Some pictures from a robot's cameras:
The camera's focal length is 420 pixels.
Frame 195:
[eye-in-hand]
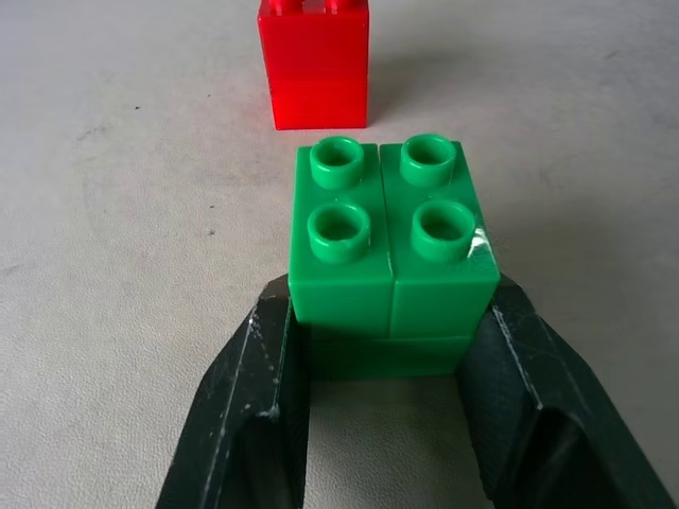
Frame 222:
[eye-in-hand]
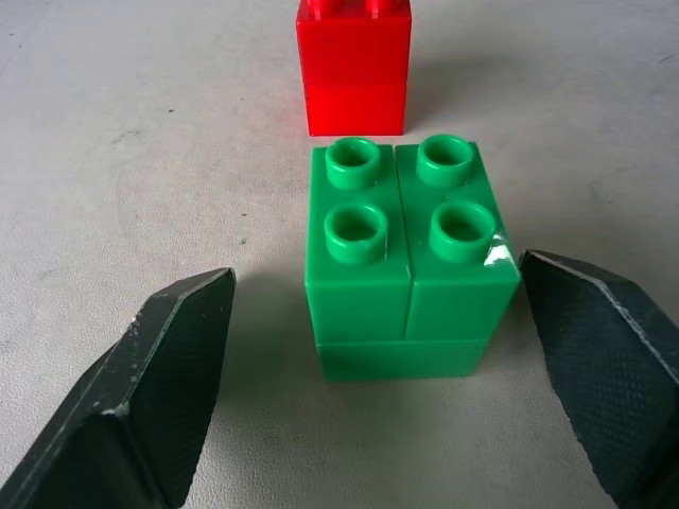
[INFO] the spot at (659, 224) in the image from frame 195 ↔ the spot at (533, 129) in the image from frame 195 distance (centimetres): 4.5
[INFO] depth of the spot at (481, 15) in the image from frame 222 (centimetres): 16.9
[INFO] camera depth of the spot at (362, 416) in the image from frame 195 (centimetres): 7.9
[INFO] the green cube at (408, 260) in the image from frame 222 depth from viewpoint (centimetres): 6.7
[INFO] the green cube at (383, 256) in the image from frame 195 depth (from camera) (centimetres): 6.8
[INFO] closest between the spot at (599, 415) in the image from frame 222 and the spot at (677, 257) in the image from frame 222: spot at (599, 415) in the image from frame 222
